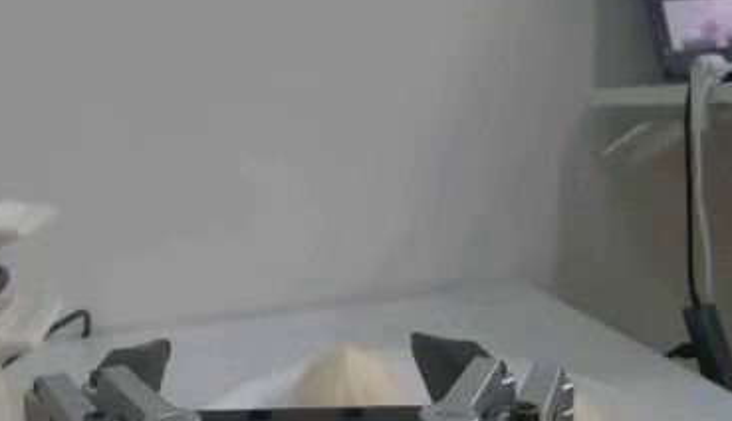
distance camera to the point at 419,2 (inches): 30.6
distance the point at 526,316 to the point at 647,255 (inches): 11.9
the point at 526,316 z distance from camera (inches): 27.6
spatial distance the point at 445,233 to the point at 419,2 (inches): 10.9
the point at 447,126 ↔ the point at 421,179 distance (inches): 2.8
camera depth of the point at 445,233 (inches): 32.4
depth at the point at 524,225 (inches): 33.7
